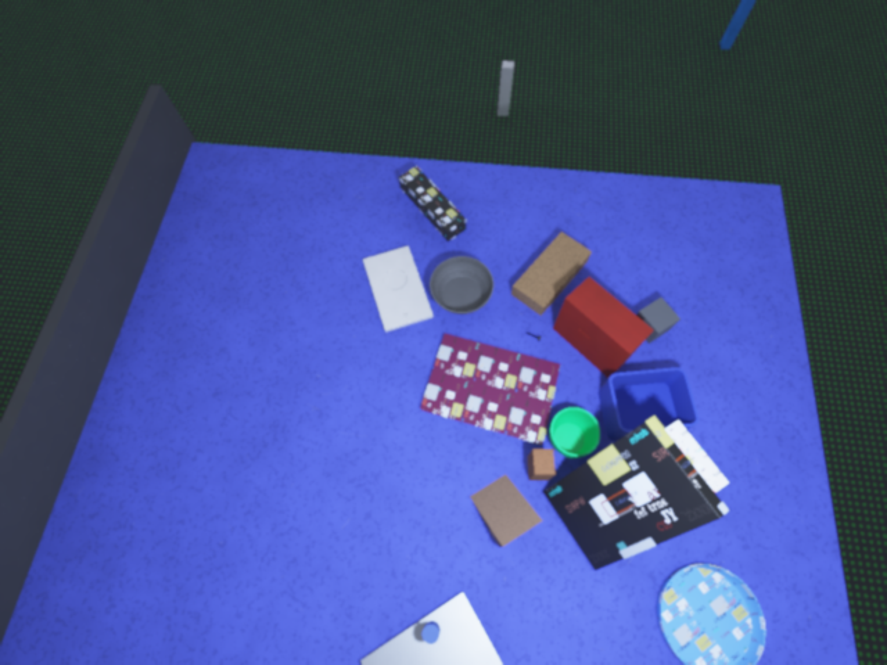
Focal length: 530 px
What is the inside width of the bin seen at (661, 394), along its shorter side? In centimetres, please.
7.8 cm

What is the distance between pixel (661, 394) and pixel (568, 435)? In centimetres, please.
16.0 cm

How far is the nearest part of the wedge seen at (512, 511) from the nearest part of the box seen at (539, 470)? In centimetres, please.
2.3 cm

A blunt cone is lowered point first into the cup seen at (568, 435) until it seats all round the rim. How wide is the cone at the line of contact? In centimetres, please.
6.4 cm

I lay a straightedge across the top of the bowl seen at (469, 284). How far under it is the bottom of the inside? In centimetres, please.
3.5 cm

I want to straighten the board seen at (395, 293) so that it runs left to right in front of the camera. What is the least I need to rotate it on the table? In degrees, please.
72 degrees

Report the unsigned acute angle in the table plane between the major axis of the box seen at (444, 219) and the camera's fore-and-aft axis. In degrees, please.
33 degrees

